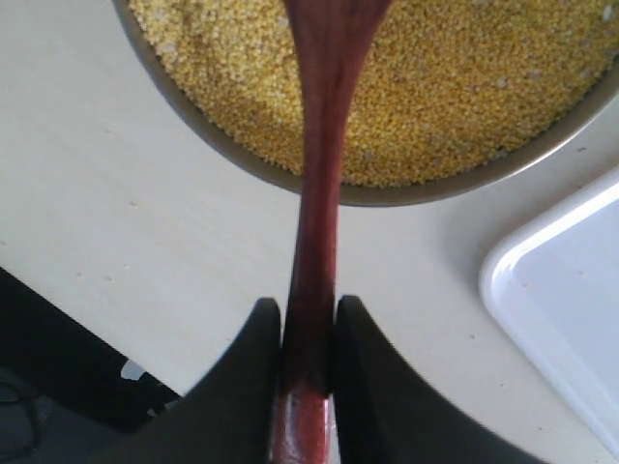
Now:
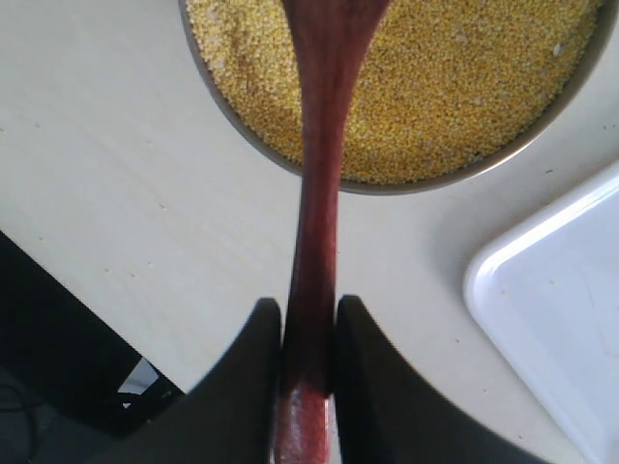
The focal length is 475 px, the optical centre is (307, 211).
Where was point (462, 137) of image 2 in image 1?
[482, 129]
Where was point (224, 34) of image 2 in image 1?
[172, 8]
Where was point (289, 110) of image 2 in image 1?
[262, 103]
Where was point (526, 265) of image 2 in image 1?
[552, 255]
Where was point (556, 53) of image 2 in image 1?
[606, 18]
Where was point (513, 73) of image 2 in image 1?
[547, 46]
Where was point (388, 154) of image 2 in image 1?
[388, 152]
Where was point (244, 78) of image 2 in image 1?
[203, 64]
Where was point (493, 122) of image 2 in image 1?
[521, 108]
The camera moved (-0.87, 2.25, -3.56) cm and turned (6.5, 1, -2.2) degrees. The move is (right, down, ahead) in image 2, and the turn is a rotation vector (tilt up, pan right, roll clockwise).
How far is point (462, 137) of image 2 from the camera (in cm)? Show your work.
In image 1: (482, 129)
Lens distortion: small
Without the rotation = (482, 129) rotated by (-6.5, -1, 2.2) degrees = (473, 190)
Disparity in y = 190 - 137 = 53 px
Pixels from centre = 190 - 211 = -21 px
Depth = (focal length * move down - pixels from centre * move ahead) / disparity = (475 * 2.25 - (-21) * (-3.56)) / 53 = (1068.75 - 74.76) / 53 = 993.99 / 53 = 18.8 cm
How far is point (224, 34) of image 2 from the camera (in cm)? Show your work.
In image 1: (172, 8)
Lens distortion: small
Without the rotation = (172, 8) rotated by (-6.5, -1, 2.2) degrees = (175, 63)
Disparity in x = 175 - 224 = -49 px
Pixels from centre = 175 - 307 = -132 px
Depth = (focal length * move right - pixels from centre * move ahead) / disparity = (475 * (-0.87) - (-132) * (-3.56)) / (-49) = (-413.25 - 469.92) / (-49) = -883.17 / (-49) = 18.0 cm
